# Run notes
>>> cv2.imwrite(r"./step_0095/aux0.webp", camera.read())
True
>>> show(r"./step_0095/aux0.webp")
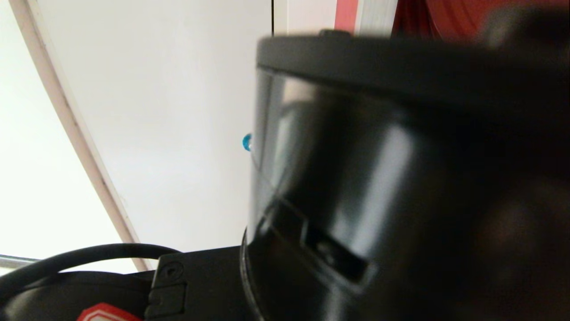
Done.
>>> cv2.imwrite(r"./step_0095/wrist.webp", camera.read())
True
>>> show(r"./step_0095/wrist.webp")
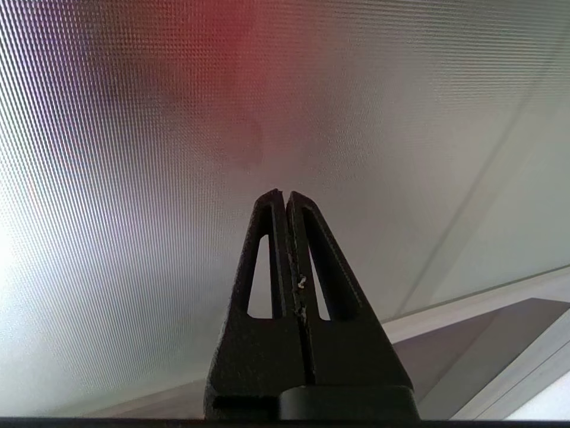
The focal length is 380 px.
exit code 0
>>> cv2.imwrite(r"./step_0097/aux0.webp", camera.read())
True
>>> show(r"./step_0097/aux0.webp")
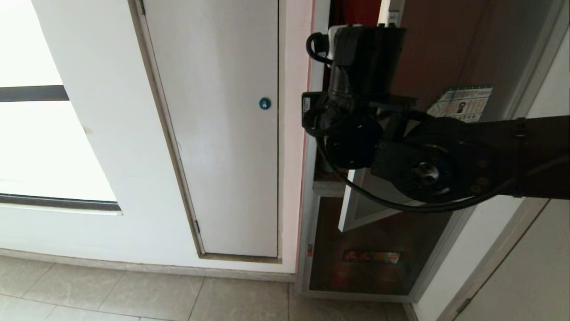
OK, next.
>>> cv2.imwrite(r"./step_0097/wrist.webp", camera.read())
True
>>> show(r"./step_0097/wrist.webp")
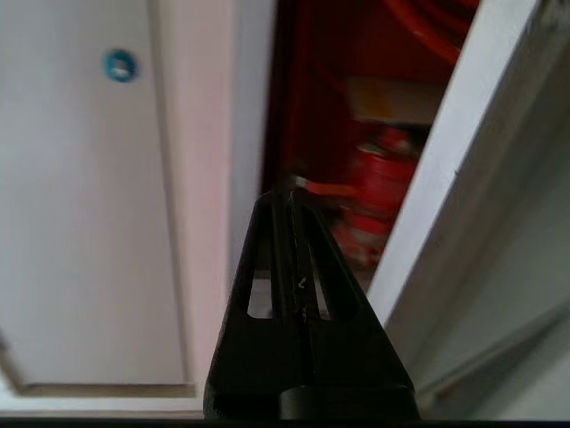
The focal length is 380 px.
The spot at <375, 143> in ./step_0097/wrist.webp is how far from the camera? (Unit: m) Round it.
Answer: about 0.58 m
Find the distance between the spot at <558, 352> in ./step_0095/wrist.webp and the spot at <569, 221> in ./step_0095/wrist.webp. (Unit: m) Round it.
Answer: about 0.25 m
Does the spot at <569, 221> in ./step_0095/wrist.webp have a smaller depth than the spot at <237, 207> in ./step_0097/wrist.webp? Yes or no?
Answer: yes
